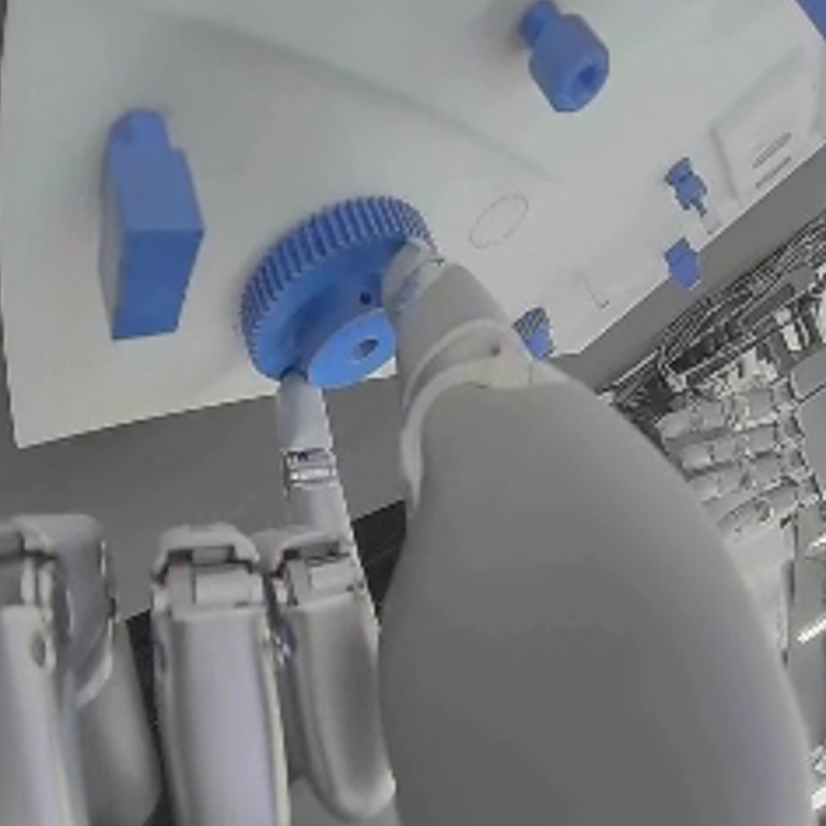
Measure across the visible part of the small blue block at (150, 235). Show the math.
Physical size ≈ 3.1 cm
Endpoints: (146, 335), (155, 115)
Apparent size = √((155 - 146)² + (335 - 115)²) = 220 px
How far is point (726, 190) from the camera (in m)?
0.231
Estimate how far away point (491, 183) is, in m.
0.133
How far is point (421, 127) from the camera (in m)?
0.101
